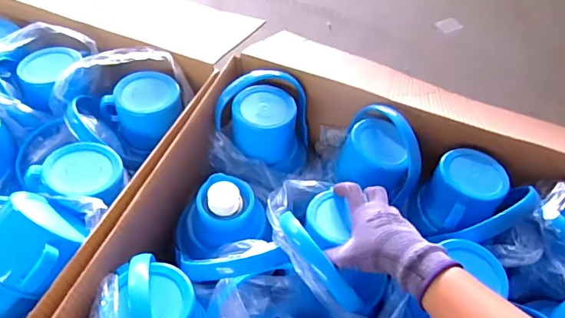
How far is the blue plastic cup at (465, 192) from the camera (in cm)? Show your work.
Endpoints: (481, 152), (425, 236)
Actual span: about 15.6 cm
Span in pixels = sqrt((481 - 425)^2 + (236 - 152)^2) = 101 px
Focal length: about 450 px
Depth = focal length * actual span / span in pixels = 450 * 15.6 / 101 = 69.5 cm
